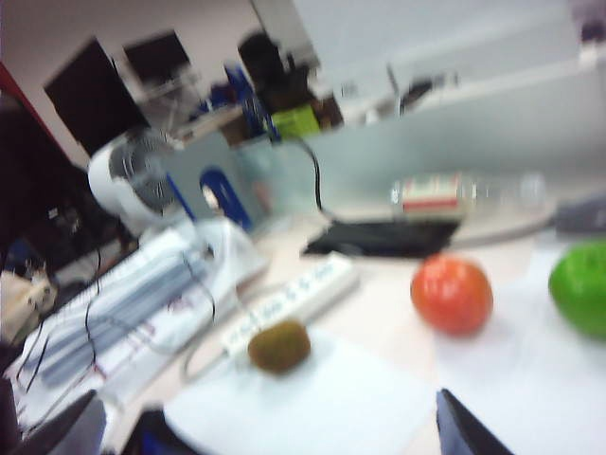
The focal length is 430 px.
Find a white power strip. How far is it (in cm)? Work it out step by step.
Pixel: (333, 277)
Edges: (227, 351), (351, 263)
Size in pixels = sqrt((351 - 227)^2 + (351 - 263)^2) = 152 px
True size ≈ 19.3 cm
Distance = focal length * true size / size in pixels = 430 * 19.3 / 152 = 54.6 cm
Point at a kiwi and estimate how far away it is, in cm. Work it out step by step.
Pixel: (278, 348)
Edges: (252, 362), (307, 334)
Size in pixels = sqrt((307 - 252)^2 + (362 - 334)^2) = 62 px
True size ≈ 7.0 cm
Distance = focal length * true size / size in pixels = 430 * 7.0 / 62 = 48.5 cm
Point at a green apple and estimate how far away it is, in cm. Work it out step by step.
Pixel: (578, 280)
Edges: (577, 245), (577, 327)
Size in pixels = 327 - 245 = 82 px
True size ≈ 6.6 cm
Distance = focal length * true size / size in pixels = 430 * 6.6 / 82 = 34.6 cm
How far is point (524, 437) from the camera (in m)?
0.314
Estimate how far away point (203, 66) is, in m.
4.204
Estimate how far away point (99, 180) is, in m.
1.006
